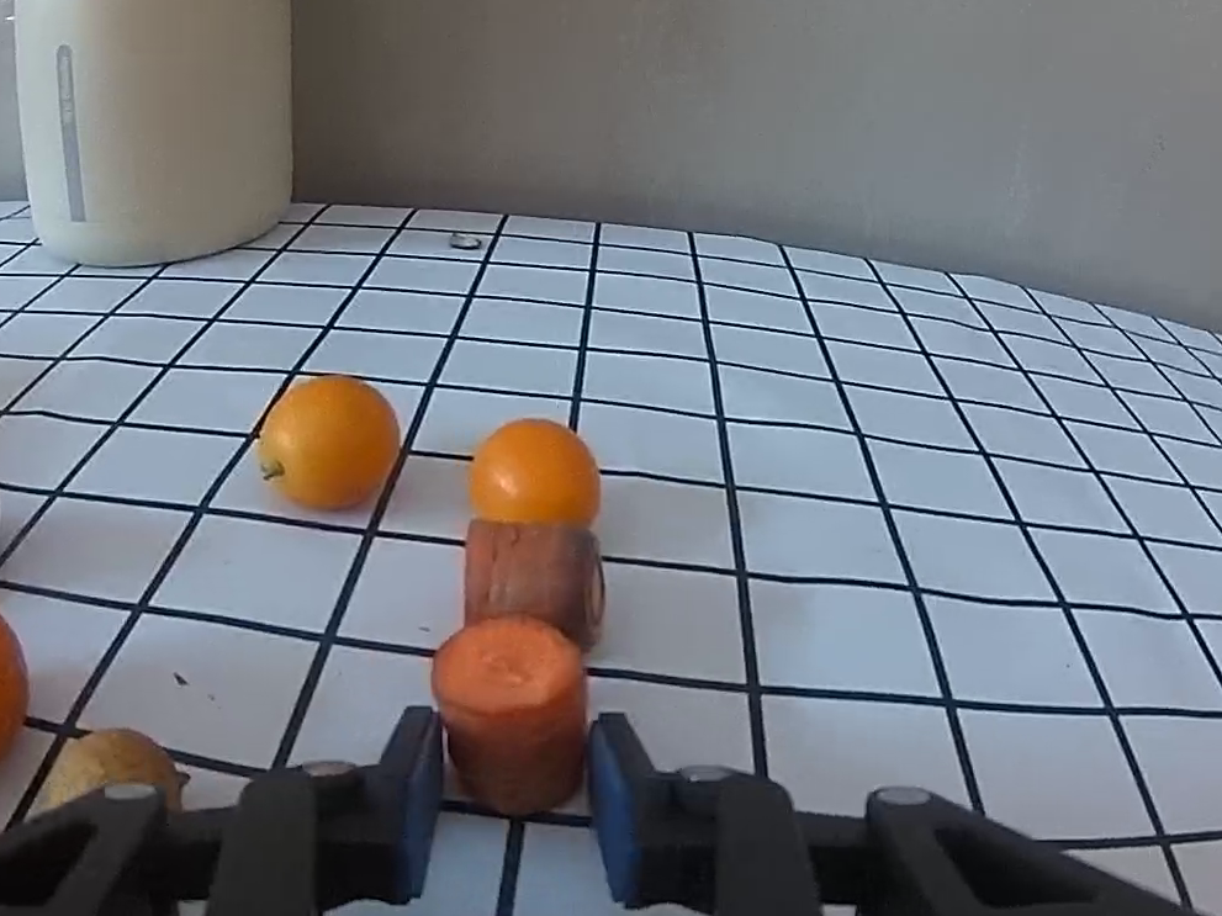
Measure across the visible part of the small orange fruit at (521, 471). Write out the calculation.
Physical span: about 3.1 cm
Edge pixels: (471, 468), (599, 476)
Span in the image = sqrt((599 - 471)^2 + (476 - 468)^2) = 128 px
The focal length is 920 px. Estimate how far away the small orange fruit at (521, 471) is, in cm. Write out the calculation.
Depth = focal length * physical span / span in the image = 920 * 3.1 / 128 = 22.3 cm
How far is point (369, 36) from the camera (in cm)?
43.1
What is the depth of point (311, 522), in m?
0.235
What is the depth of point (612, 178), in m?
0.461
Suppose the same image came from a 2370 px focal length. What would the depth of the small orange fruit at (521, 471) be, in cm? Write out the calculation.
Depth = focal length * physical span / span in the image = 2370 * 3.1 / 128 = 57.4 cm
